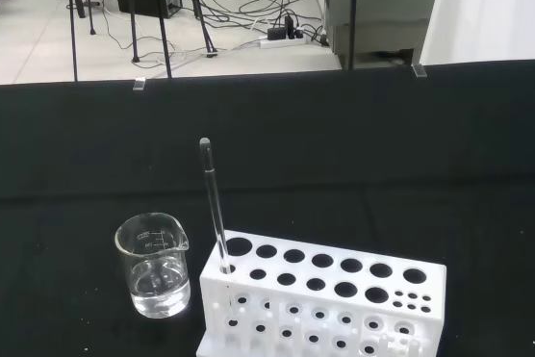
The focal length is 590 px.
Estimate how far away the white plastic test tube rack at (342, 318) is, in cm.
55.1
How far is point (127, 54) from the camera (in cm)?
285.0
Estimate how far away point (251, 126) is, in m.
0.927
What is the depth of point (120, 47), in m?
2.909
